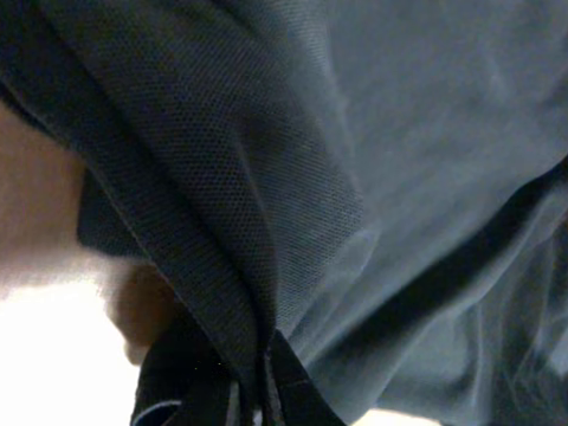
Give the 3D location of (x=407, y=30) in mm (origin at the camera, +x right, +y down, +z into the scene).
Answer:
(51, -75, 162)

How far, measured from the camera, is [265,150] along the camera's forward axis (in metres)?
0.111

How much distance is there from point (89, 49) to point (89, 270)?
59 mm

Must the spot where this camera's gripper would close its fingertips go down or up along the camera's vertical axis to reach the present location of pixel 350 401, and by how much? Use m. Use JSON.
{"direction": "down", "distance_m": 0.049}

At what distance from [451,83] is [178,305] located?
15.7 cm

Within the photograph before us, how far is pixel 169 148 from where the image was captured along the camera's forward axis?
0.307 feet

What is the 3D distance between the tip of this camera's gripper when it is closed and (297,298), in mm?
33

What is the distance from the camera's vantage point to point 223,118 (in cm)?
9.8

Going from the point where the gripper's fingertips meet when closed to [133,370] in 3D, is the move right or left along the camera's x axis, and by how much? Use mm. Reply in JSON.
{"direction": "left", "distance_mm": 40}

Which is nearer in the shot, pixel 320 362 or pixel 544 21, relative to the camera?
pixel 320 362

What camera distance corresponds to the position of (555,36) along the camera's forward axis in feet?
0.734

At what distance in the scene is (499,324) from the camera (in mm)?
271

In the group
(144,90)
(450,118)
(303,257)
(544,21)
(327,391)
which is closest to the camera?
(144,90)

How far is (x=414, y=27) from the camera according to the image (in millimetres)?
164

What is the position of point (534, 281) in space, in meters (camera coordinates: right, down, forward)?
(0.178, 0.049, 0.288)

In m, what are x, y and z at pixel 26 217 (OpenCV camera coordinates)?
(-0.067, 0.001, 0.094)

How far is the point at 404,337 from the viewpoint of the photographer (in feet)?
0.611

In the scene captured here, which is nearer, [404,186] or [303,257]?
[303,257]

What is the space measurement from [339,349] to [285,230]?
0.084 m

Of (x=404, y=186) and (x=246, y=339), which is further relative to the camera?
(x=404, y=186)

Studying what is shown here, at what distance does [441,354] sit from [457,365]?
1.8cm

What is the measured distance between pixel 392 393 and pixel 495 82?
166mm

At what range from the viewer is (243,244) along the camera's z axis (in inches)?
3.87

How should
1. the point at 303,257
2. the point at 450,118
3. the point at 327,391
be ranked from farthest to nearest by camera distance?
the point at 450,118 > the point at 327,391 > the point at 303,257

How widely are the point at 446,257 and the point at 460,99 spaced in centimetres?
8.1

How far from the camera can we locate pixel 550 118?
238mm

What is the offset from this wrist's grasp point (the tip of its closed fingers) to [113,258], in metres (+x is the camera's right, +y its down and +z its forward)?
(-0.041, -0.021, 0.014)
